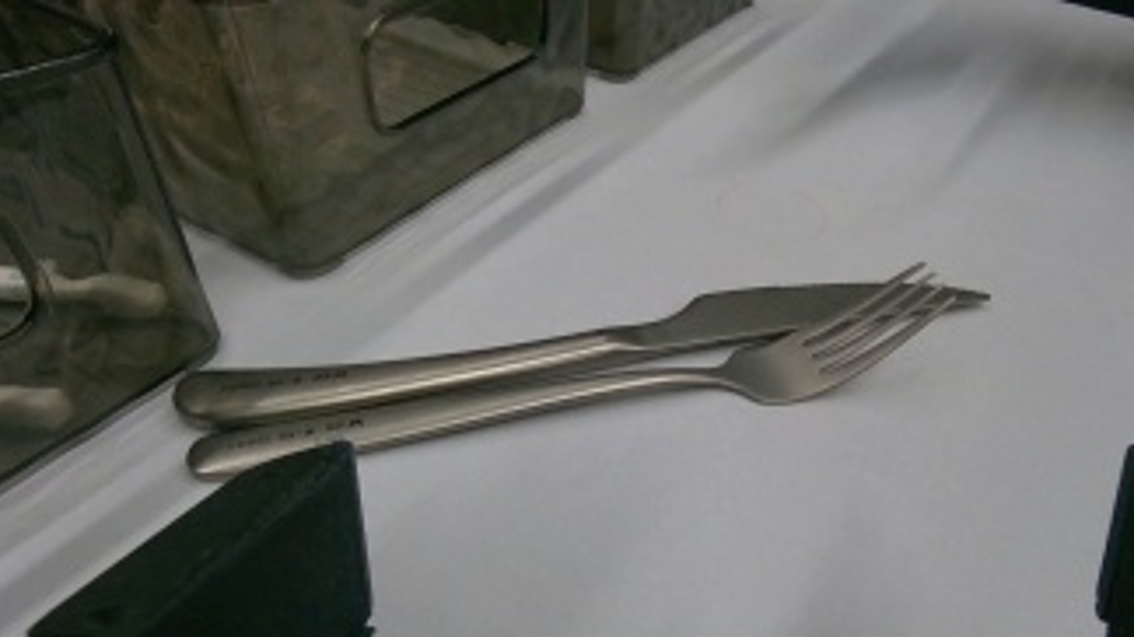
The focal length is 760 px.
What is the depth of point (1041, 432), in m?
0.207
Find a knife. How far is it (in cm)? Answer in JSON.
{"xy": [253, 393], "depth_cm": 18.2}
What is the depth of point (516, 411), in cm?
18.9
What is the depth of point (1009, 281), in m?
0.256
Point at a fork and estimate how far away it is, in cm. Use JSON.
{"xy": [785, 372], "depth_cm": 20.8}
